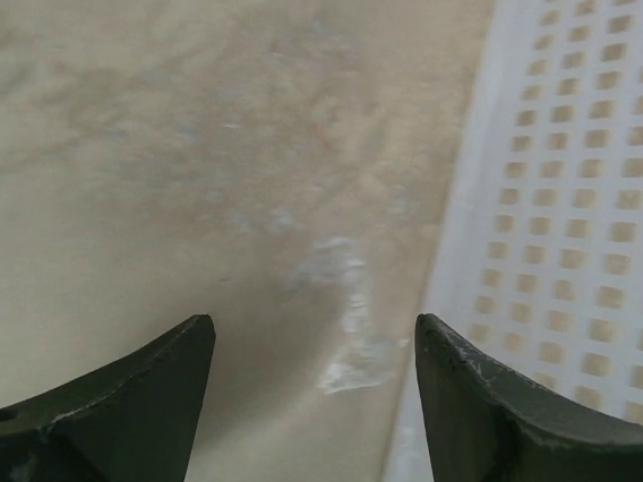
From the viewpoint of this photo, pixel column 322, row 225 is 0.169 meters away.
From where the picture was taken, pixel column 76, row 286 is about 0.140 meters away.
For pixel column 308, row 328 versus pixel column 39, row 22, closer to the camera is pixel column 39, row 22.
